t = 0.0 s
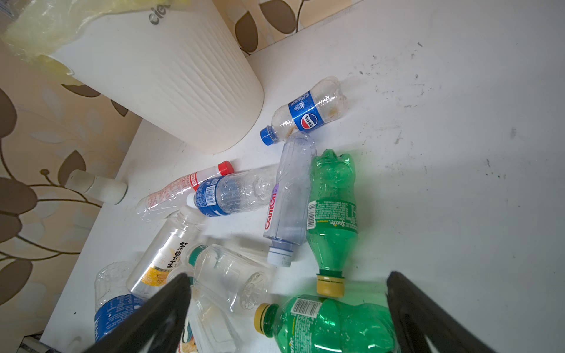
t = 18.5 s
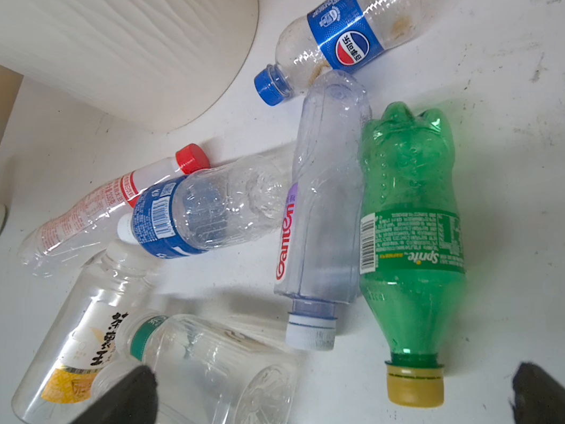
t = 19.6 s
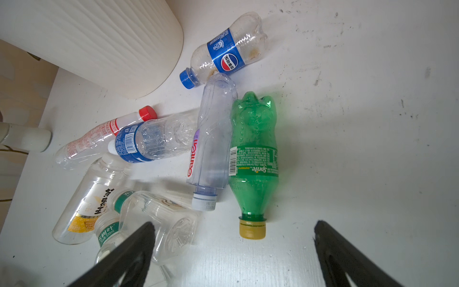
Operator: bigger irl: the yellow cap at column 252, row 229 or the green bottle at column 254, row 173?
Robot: the green bottle
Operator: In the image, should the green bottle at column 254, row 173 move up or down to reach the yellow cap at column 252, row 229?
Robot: down
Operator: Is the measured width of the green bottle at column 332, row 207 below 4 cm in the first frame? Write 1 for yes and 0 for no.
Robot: 0
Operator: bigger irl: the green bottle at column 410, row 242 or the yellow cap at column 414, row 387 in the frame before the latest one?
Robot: the green bottle
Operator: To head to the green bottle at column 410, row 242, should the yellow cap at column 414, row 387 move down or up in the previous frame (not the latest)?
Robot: up
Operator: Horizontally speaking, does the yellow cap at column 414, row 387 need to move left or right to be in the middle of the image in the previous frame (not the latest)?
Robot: left
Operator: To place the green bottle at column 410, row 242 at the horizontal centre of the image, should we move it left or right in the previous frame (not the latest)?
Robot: left
